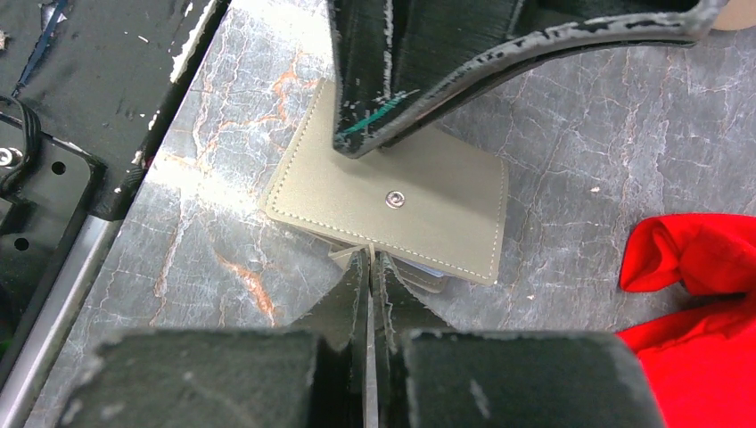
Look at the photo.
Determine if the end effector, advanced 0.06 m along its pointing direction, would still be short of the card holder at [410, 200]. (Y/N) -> N.
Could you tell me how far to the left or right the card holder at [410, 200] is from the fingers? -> 0.017 m right.
